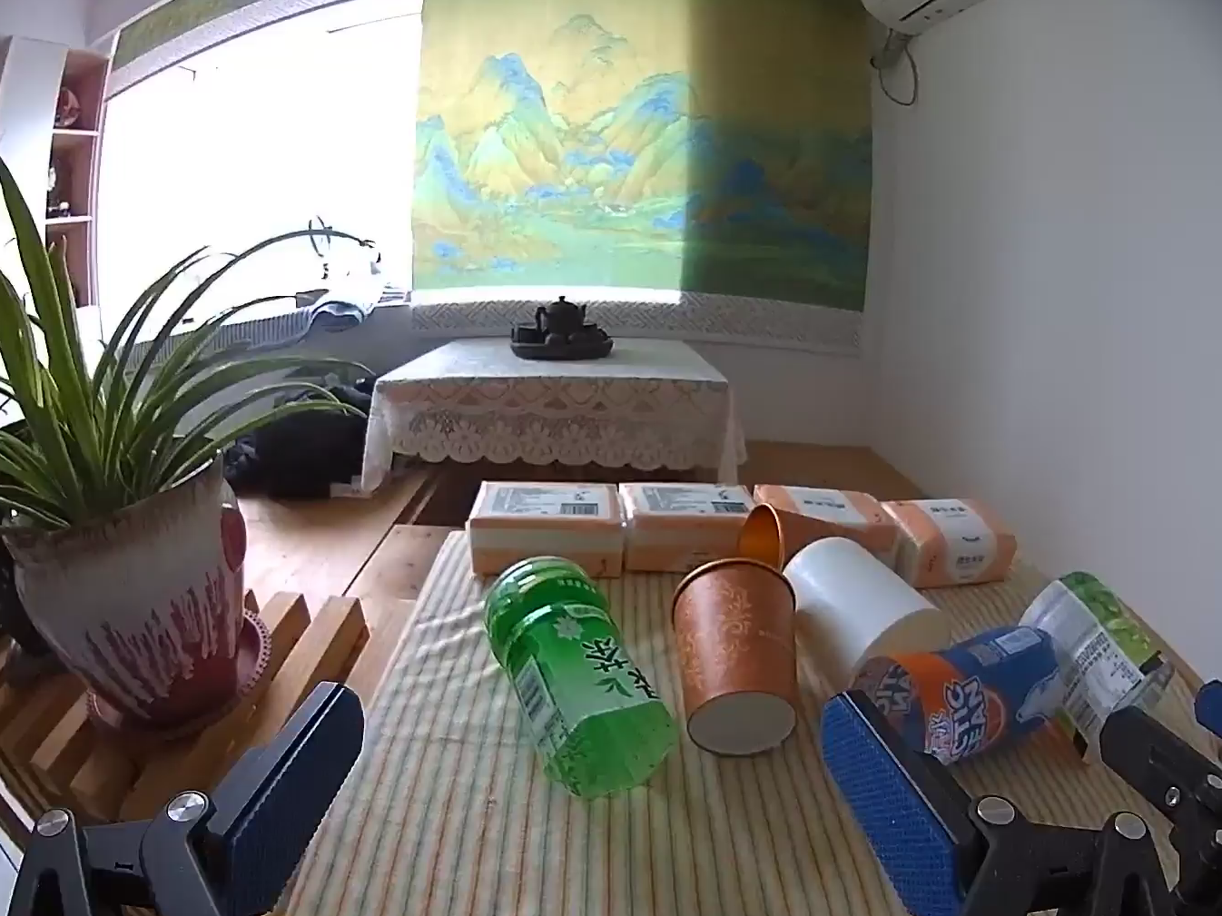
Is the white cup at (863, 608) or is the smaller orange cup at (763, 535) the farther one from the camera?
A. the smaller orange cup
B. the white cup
A
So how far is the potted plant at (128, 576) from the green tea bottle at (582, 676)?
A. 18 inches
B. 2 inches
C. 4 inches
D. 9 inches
D
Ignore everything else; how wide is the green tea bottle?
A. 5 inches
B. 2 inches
B
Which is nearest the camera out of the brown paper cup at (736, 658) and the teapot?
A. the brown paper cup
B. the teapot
A
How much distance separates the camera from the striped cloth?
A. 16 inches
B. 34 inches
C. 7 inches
C
